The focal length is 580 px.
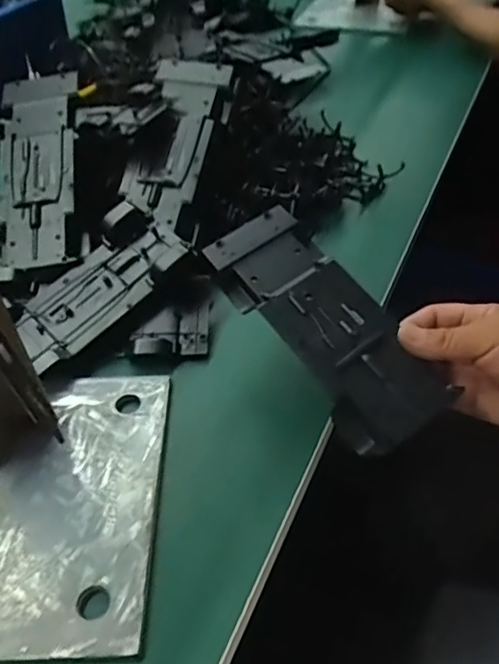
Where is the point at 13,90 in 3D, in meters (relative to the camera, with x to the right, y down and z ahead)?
(-0.222, -0.227, 0.555)

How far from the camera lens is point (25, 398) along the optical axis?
1.053ft

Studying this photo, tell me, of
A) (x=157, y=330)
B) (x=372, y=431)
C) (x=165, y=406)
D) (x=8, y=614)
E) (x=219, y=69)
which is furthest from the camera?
(x=219, y=69)

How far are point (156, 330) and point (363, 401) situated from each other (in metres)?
0.18

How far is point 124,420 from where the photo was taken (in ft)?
1.36

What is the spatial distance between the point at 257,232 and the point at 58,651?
0.983ft

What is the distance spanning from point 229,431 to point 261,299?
0.10 metres

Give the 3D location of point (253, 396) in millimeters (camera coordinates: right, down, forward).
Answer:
(3, 48, 434)

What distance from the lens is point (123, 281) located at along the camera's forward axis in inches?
18.83

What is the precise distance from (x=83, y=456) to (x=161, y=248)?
0.615 feet

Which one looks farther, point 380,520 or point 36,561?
point 380,520

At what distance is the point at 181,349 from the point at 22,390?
161mm

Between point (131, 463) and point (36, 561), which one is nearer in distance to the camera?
point (36, 561)

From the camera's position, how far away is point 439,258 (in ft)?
3.58

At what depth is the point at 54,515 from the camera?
363 mm

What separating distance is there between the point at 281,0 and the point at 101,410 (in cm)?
96.9

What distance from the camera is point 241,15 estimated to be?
1.14 m

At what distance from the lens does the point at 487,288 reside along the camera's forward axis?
1070 mm

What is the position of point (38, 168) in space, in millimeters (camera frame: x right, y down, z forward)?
(-185, -144, 518)

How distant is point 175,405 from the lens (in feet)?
1.41

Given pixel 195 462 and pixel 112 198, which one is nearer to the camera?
pixel 195 462

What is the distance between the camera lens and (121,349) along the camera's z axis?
1.527ft

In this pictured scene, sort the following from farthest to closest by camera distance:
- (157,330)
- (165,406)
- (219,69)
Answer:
1. (219,69)
2. (157,330)
3. (165,406)
